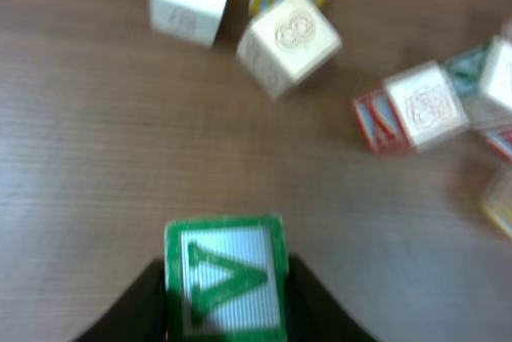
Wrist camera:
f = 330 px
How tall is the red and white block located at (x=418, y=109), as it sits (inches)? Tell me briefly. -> Its top is 1.4 inches up.
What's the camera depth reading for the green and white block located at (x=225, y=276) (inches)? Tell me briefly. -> Looks like 3.2 inches.
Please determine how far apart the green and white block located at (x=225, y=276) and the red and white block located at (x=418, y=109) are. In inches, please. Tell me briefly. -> About 4.5 inches apart.
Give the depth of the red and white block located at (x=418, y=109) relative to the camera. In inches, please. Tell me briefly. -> The camera is 5.5 inches from the red and white block located at (x=418, y=109).
